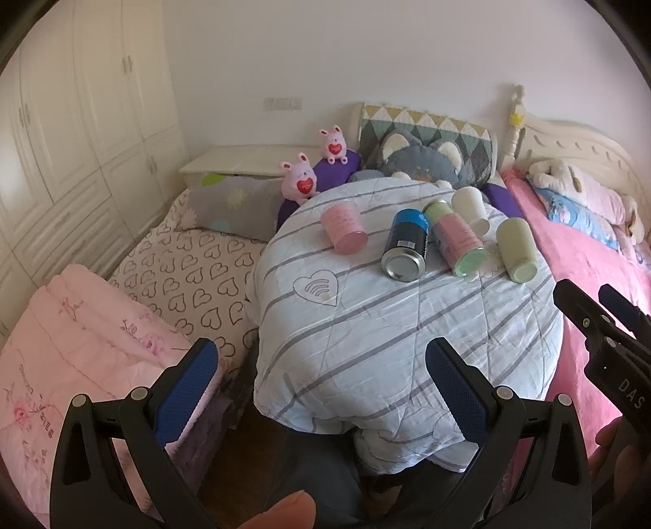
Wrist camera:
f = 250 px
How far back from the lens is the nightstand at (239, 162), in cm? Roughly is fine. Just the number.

135

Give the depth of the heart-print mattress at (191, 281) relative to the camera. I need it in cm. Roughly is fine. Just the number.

94

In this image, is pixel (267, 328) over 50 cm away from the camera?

no

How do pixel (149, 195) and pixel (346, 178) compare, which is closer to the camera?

pixel (346, 178)

